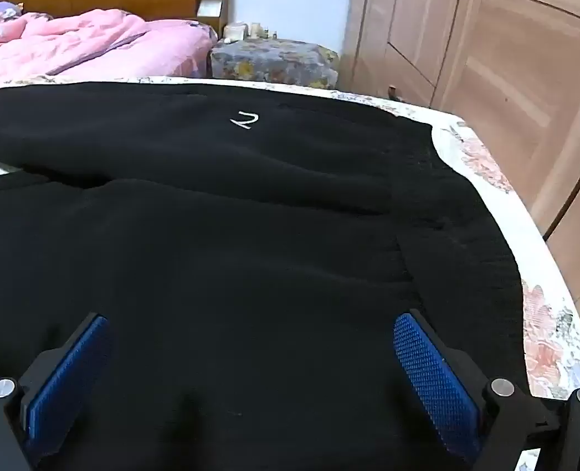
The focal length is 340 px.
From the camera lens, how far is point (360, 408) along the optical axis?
0.500ft

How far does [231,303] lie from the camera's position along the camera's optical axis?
0.609 feet

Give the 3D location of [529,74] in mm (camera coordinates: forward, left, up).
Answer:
(311, -306, 191)

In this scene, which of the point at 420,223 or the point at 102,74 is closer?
the point at 420,223

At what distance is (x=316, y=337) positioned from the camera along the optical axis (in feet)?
0.583

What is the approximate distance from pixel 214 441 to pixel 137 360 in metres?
0.057

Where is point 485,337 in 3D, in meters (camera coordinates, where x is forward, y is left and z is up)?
(0.178, -0.121, -0.063)

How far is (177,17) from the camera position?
129.3cm

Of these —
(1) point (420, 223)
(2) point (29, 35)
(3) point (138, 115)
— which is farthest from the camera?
(2) point (29, 35)

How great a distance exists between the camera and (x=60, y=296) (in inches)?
6.76

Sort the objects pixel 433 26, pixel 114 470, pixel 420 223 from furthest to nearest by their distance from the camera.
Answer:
pixel 433 26 → pixel 420 223 → pixel 114 470

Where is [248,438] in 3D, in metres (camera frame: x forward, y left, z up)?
(0.138, 0.017, -0.095)

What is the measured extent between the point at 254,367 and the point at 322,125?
0.866 feet

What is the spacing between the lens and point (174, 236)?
211mm

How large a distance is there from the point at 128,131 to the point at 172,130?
0.145ft

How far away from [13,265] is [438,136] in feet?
1.542

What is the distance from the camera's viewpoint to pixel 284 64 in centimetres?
128.6

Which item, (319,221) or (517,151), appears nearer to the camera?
(319,221)

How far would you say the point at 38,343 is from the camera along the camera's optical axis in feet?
0.487

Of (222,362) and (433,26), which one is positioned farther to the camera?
(433,26)

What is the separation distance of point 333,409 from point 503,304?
0.134 metres

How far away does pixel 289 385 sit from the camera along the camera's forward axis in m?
0.159

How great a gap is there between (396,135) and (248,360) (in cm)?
28.4
